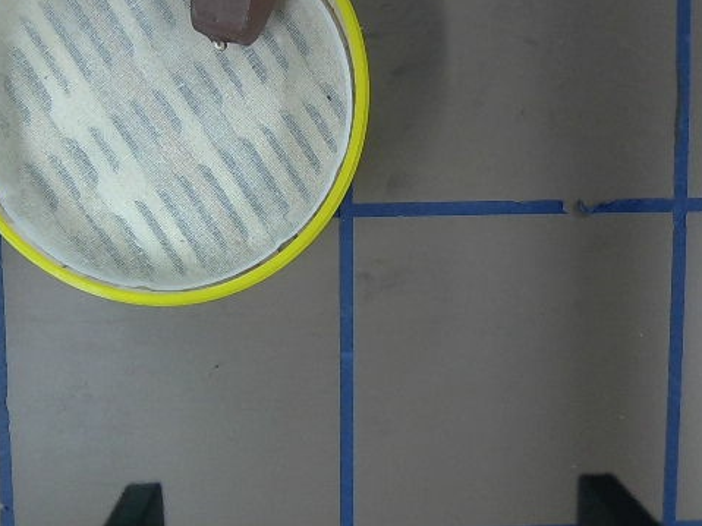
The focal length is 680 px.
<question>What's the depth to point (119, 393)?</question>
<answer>47.8 cm</answer>
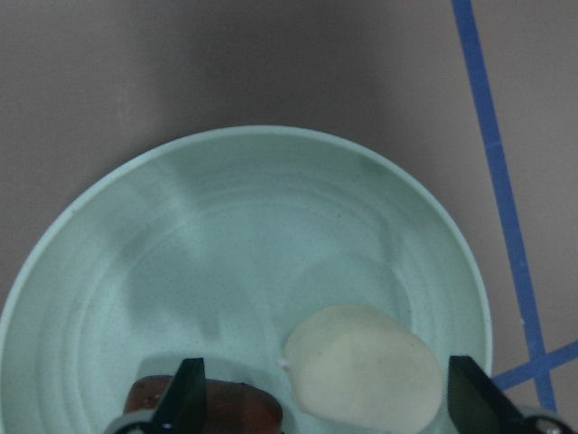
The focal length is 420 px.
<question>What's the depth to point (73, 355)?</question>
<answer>16.8 cm</answer>
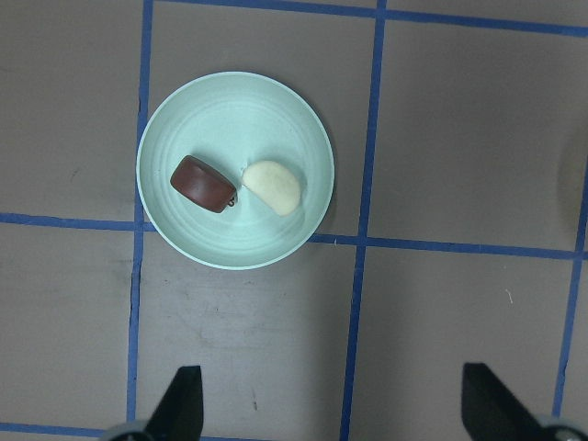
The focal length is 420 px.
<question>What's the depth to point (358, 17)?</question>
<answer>44.6 cm</answer>
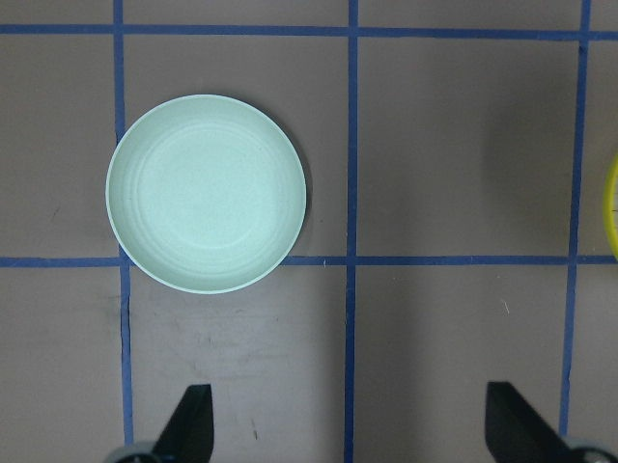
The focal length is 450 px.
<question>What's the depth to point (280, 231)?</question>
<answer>47.1 cm</answer>
